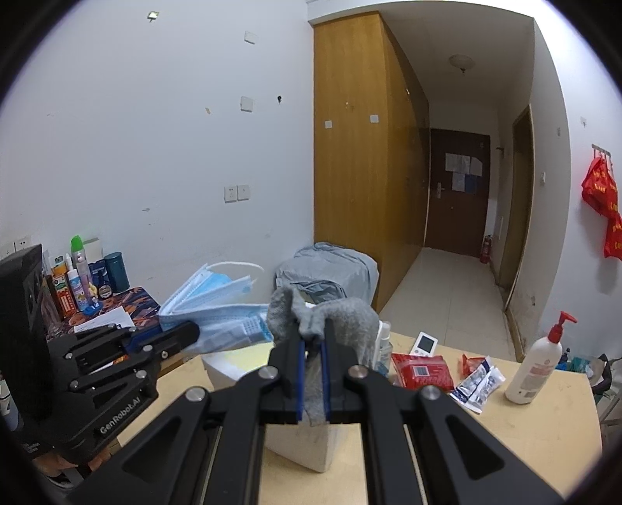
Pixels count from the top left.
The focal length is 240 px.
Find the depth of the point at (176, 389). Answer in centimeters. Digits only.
36.1
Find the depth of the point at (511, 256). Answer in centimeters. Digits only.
209.9
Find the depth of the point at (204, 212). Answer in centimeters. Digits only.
108.0
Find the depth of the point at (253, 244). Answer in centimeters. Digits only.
141.1
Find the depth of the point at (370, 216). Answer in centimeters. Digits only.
162.4
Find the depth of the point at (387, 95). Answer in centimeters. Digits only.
127.2
